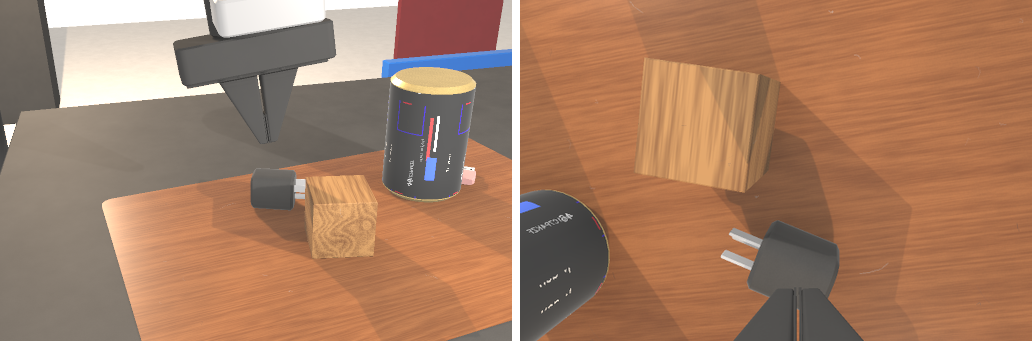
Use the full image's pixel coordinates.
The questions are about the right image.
<question>The cube: lateral and vertical shift needed to align the TCP? Write numbers in words.</question>
<answer>left: one inch, up: two inches</answer>
<question>From where this photo was taken, how far away is the charger? Write numbers in words.</question>
<answer>six inches</answer>
